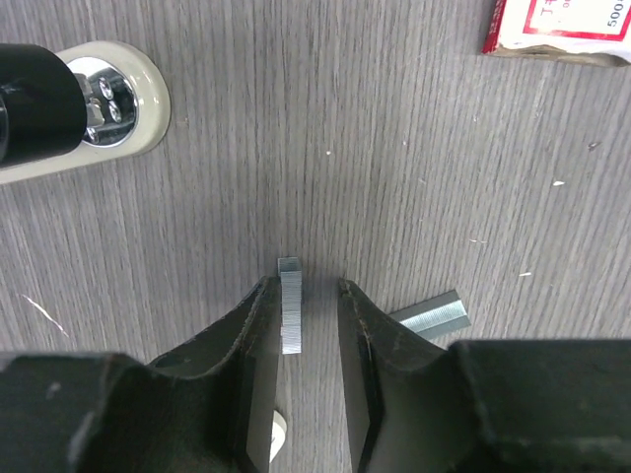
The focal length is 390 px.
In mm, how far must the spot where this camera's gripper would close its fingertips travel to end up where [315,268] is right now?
7

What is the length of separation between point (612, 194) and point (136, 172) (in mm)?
167

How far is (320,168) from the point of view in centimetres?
13.6

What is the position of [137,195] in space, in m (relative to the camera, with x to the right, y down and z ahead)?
(-0.068, -0.016, 0.146)

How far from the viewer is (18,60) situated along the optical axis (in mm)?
85

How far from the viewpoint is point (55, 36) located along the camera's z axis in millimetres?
128

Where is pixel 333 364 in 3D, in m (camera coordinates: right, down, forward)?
(0.007, 0.054, 0.166)

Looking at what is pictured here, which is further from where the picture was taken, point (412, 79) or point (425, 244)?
point (425, 244)

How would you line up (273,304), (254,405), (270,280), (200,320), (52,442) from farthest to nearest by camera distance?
(200,320)
(270,280)
(273,304)
(254,405)
(52,442)

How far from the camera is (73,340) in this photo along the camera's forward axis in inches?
6.94

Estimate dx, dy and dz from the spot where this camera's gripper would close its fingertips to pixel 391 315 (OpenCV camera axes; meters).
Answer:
(0.033, 0.012, 0.004)

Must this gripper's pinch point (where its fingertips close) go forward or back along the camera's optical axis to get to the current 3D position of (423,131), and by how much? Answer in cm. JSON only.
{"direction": "back", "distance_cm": 2.2}

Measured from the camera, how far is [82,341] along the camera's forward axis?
17.6 centimetres

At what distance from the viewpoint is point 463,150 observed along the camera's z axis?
0.421ft

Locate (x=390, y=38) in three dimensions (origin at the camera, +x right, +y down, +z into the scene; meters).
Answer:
(0.023, -0.062, 0.118)

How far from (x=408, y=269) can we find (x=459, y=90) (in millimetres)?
65

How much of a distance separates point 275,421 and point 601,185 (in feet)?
0.519

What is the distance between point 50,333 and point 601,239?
0.231m

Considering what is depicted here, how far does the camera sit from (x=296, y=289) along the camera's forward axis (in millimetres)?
149

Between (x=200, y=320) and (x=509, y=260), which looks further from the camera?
(x=200, y=320)

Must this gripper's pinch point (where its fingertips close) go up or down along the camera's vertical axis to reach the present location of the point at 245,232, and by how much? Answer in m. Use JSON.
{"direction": "up", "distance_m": 0.021}

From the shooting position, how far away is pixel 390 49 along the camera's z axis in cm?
12.0

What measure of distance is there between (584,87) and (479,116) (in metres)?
0.031

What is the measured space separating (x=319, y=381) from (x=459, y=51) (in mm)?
138

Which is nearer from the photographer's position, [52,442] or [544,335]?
[52,442]

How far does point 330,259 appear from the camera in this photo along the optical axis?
148 millimetres

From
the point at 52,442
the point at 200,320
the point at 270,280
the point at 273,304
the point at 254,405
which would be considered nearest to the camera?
the point at 52,442
